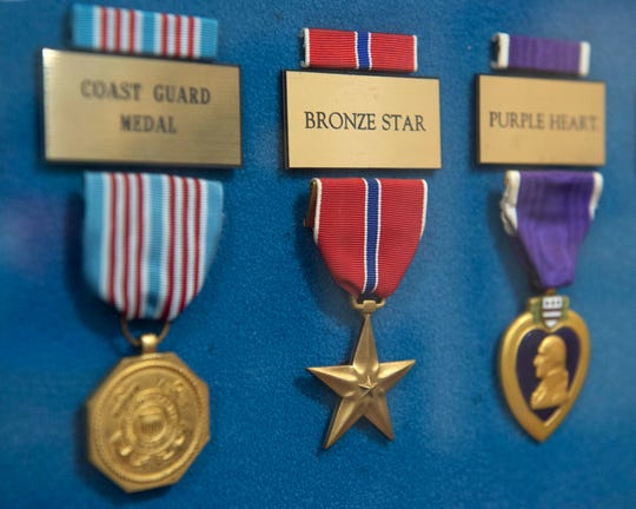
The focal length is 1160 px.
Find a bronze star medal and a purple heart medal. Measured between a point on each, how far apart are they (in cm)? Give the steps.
Bronze star medal: at (362, 383), depth: about 30.2 cm
Purple heart medal: at (547, 317), depth: about 32.6 cm
Offset across the image: about 5.5 cm
Depth offset = 32.6 - 30.2 = 2.4 cm
Distance = sqrt(offset across the image^2 + depth offset^2) = sqrt(5.5^2 + 2.4^2) = 6.0 cm
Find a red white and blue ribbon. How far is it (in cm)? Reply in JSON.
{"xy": [150, 239], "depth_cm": 27.8}
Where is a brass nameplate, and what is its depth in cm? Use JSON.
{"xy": [139, 111], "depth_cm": 28.0}
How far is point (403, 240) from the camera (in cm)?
30.4
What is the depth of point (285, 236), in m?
0.30
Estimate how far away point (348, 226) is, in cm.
29.8
